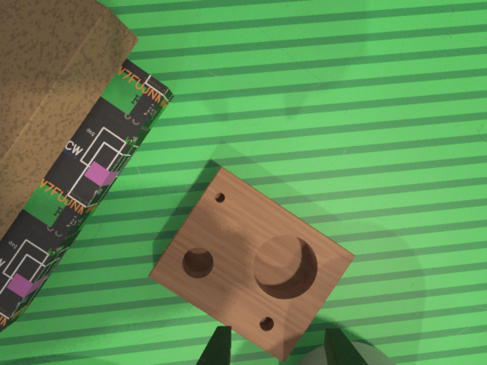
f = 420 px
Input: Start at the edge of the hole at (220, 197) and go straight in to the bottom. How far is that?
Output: 0.7 centimeters
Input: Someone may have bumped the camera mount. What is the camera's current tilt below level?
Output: 86°
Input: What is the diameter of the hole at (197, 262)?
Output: 1.5 centimeters
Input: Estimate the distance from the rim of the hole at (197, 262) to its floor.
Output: 1.2 centimeters
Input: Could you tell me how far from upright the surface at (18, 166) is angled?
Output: 22°
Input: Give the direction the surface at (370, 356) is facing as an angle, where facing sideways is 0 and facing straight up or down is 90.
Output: 3°
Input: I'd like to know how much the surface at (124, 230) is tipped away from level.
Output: 0°
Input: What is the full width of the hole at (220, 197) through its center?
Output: 0.5 centimeters
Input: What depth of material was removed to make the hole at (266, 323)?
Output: 0.8 centimeters
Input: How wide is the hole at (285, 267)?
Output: 3.1 centimeters
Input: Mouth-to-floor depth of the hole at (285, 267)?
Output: 1.5 centimeters
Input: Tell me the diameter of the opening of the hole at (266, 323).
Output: 0.7 centimeters
